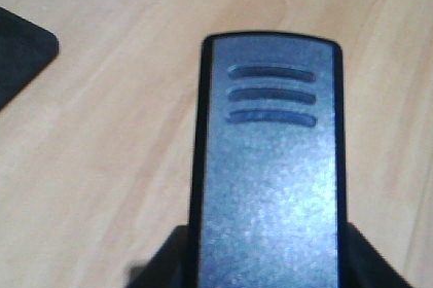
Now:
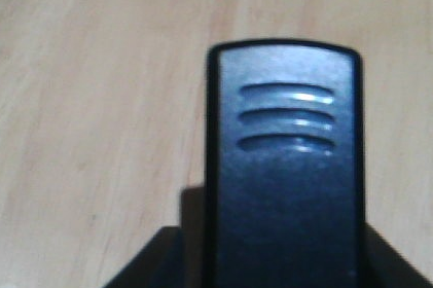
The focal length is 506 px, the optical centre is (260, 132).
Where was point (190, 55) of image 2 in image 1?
[115, 193]
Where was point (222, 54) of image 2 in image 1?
moved
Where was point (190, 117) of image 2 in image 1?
[98, 241]
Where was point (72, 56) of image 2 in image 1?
[32, 176]
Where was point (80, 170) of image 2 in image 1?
[9, 264]
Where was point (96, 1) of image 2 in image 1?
[63, 138]
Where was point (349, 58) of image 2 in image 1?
moved
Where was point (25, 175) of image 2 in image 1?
out of view
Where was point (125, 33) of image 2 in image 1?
[75, 167]
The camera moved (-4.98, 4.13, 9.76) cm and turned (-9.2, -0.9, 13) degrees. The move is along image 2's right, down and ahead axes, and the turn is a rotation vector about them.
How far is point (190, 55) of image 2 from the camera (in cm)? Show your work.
Same point in image 1: (115, 193)
Lens distortion: small
Without the rotation = (115, 193) rotated by (9.2, 0.9, -13) degrees = (133, 142)
Disparity in y = 142 - 55 = 87 px
Pixels from centre = 142 - 132 = 10 px
Depth = (focal length * move down - pixels from centre * move ahead) / disparity = (506 * 4.13 - 10 * 9.76) / 87 = (2089.78 - 97.6) / 87 = 1992.18 / 87 = 22.9 cm
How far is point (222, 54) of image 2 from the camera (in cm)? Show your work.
Same point in image 1: it moved, so can't triangulate
Depth ~ 10.0 cm
